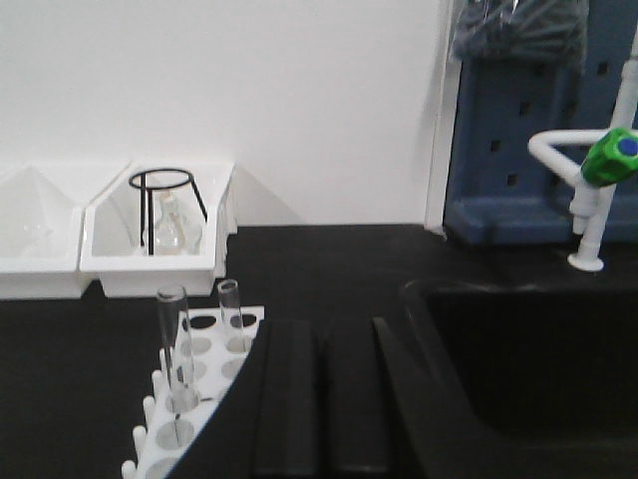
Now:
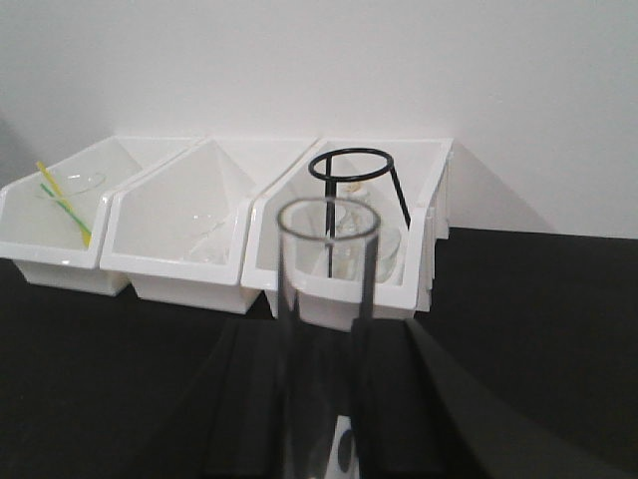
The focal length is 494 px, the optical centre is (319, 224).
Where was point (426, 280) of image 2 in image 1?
[221, 254]
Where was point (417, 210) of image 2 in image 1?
[211, 206]
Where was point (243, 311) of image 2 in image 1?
[79, 296]
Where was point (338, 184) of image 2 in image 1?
[153, 192]
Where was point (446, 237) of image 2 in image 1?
[235, 231]
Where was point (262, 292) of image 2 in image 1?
[95, 279]
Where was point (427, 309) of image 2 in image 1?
[223, 275]
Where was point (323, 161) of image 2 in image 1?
[138, 177]
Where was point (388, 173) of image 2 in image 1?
[189, 184]
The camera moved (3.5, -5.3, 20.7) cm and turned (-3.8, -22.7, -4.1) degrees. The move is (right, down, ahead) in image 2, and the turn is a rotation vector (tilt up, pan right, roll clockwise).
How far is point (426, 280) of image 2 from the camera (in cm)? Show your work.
In image 1: (221, 254)
Lens distortion: small
With the camera's turn undone = (221, 254) rotated by (3.8, 22.7, 4.1) degrees = (419, 221)
Disparity in y = 221 - 280 = -59 px
Pixels from centre = 221 - 224 = -3 px
Depth = (focal length * move down - pixels from centre * move ahead) / disparity = (494 * (-5.3) - (-3) * 20.7) / (-59) = (-2618.2 - (-62.1)) / (-59) = -2556.1 / (-59) = 43.3 cm
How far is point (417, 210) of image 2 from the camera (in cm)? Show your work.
In image 1: (211, 206)
Lens distortion: small
With the camera's turn undone = (211, 206) rotated by (3.8, 22.7, 4.1) degrees = (412, 172)
Disparity in y = 172 - 210 = -38 px
Pixels from centre = 172 - 224 = -52 px
Depth = (focal length * move down - pixels from centre * move ahead) / disparity = (494 * (-5.3) - (-52) * 20.7) / (-38) = (-2618.2 - (-1076.4)) / (-38) = -1541.8 / (-38) = 40.6 cm
